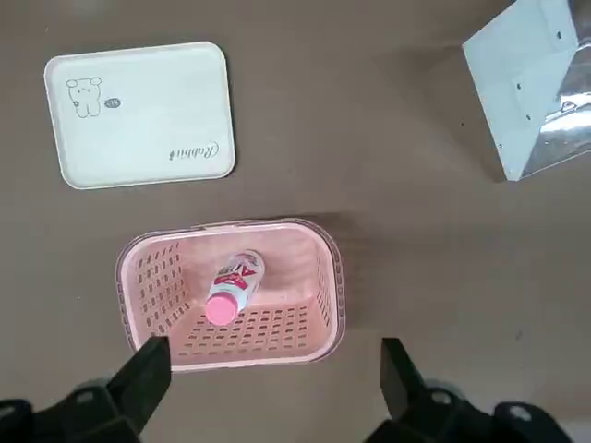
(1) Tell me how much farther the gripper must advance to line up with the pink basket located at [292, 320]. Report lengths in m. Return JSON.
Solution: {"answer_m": 0.415}
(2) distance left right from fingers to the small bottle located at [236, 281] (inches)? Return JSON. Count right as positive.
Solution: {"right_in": -3.1}
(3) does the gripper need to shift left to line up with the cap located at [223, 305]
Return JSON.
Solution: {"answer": true}
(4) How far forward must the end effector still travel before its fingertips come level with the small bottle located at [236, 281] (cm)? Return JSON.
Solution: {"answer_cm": 32.6}
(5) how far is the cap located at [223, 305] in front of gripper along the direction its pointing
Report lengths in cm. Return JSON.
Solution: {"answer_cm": 27.8}
